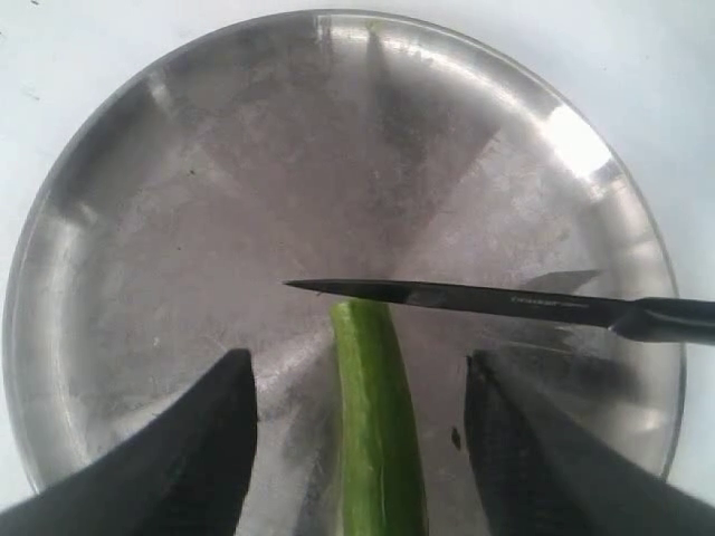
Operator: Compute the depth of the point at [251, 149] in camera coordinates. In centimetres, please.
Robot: The range from the camera to the point at [251, 149] is 23.6 centimetres.
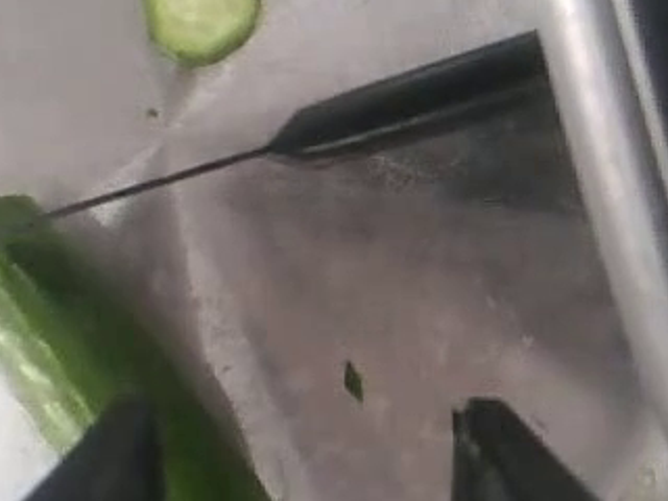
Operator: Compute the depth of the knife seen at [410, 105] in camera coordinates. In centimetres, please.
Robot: The range from the camera to the knife seen at [410, 105] is 21.1 centimetres.
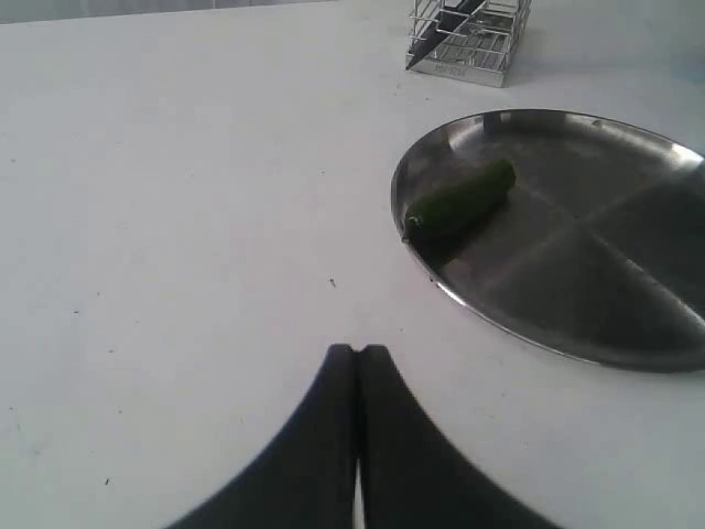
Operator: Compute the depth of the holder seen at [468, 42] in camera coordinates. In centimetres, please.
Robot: The range from the camera to the holder seen at [468, 42] is 62.5 centimetres.
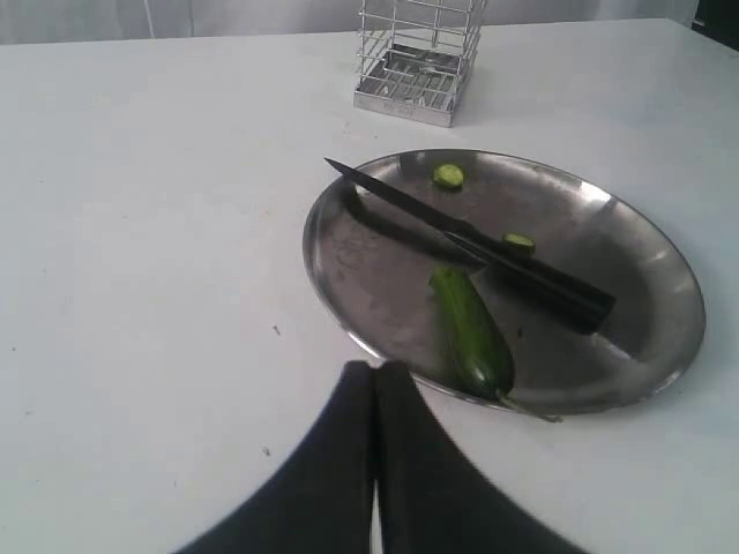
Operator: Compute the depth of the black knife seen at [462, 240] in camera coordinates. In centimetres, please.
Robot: The range from the camera to the black knife seen at [462, 240] is 38.3 centimetres.
